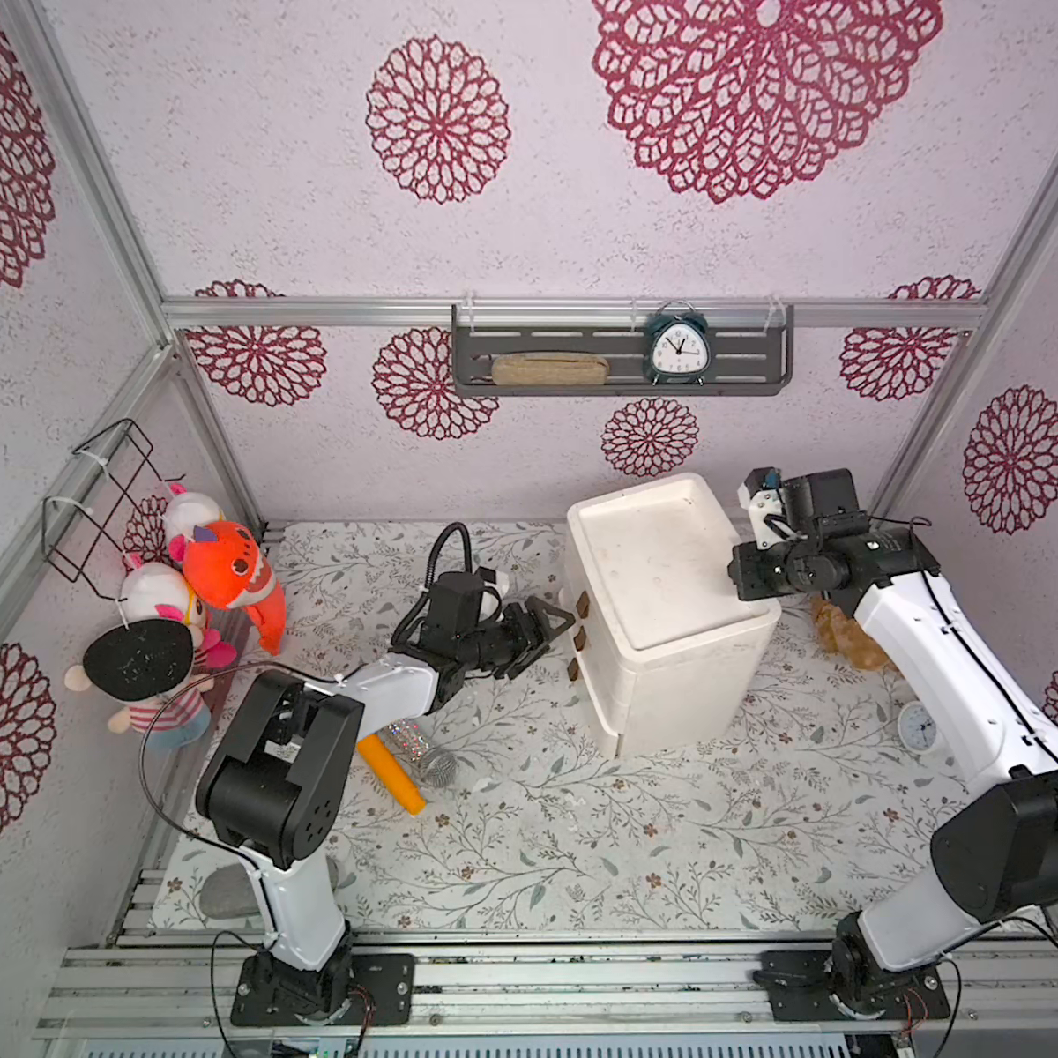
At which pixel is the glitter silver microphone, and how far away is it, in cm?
(429, 769), 88.6 cm
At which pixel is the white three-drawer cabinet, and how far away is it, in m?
(674, 651), 0.760 m
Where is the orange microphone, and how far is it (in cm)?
(379, 756), 92.0 cm
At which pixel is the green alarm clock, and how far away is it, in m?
(679, 346), 0.915 m
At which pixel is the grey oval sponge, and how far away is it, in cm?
(227, 892), 79.7 cm
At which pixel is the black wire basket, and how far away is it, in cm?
(89, 534), 77.4 cm
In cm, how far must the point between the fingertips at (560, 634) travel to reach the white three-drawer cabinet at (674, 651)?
21.3
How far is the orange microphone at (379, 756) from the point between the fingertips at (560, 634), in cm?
30.5
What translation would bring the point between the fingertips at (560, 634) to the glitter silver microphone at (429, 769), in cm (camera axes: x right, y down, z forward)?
-17.8, 17.9, -4.6
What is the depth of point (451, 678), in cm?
73.7
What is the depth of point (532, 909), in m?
0.818
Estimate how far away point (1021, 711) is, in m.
0.469
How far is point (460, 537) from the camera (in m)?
0.849
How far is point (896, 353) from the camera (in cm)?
102.7
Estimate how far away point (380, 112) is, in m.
0.775
